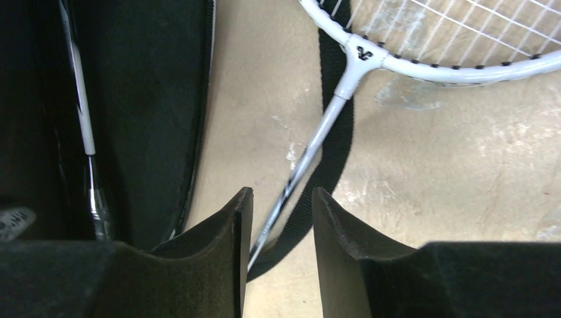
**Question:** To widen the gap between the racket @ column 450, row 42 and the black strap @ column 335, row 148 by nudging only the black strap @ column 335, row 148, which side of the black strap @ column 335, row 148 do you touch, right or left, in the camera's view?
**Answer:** right

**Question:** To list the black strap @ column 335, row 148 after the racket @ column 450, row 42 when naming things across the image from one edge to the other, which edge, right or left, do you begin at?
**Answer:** right

